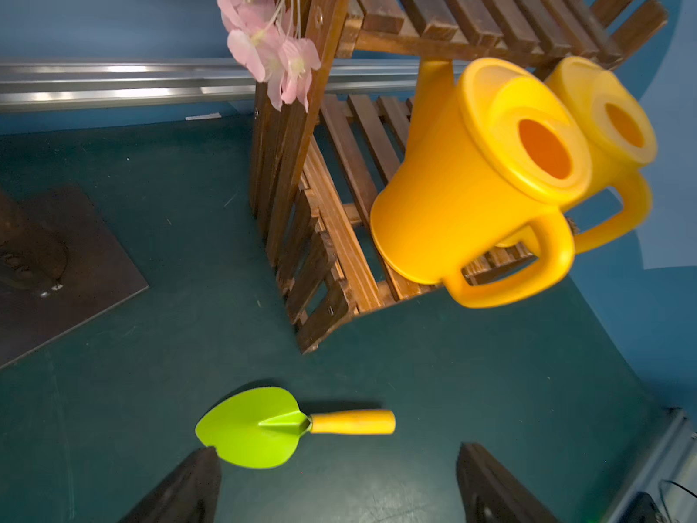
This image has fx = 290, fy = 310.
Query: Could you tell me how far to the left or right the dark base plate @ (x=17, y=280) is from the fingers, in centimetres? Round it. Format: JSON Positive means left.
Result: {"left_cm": 27}
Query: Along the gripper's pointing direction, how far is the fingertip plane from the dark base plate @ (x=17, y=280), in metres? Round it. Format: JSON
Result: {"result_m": 0.16}
